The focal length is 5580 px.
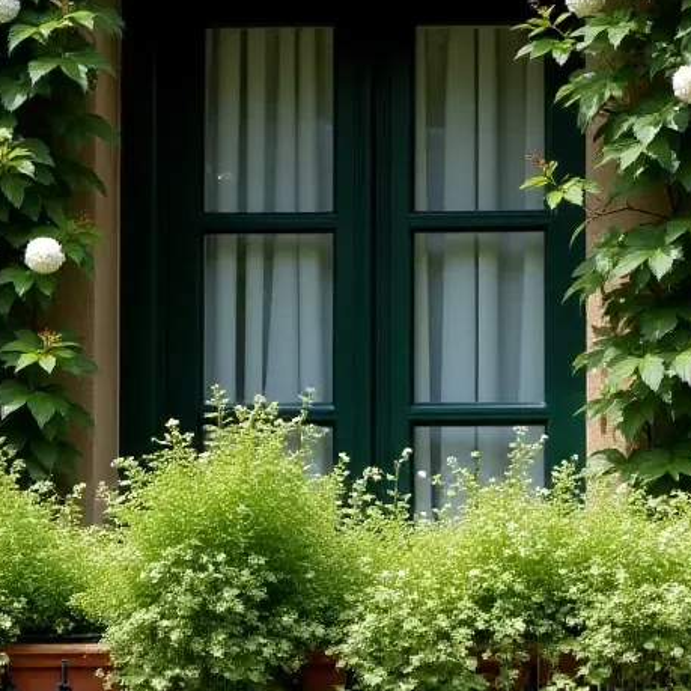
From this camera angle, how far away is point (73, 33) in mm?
15665

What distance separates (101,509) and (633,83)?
1.89 m

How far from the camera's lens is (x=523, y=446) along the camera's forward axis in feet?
45.3

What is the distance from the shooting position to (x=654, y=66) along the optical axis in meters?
15.3

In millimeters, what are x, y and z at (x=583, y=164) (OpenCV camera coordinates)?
(695, -528, 16301)

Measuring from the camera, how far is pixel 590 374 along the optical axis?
15.6m

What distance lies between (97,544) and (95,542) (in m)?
0.03

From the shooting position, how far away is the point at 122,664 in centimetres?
1292

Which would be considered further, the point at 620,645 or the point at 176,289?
the point at 176,289

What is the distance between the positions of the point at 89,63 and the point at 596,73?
55.5 inches

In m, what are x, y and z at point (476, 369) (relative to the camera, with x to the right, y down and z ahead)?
(0.38, 0.07, 16.23)

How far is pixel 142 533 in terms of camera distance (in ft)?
42.4

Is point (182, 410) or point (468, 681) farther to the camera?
point (182, 410)

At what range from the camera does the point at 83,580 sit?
1347 cm

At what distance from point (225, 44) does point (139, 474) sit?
3.44 m

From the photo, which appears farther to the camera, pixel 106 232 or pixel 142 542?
pixel 106 232

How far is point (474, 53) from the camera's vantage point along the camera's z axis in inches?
652

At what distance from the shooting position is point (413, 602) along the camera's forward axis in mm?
12797

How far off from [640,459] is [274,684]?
2.35 metres

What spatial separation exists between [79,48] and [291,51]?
3.96ft

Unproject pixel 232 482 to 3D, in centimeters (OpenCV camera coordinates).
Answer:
(-26, 32, 1297)
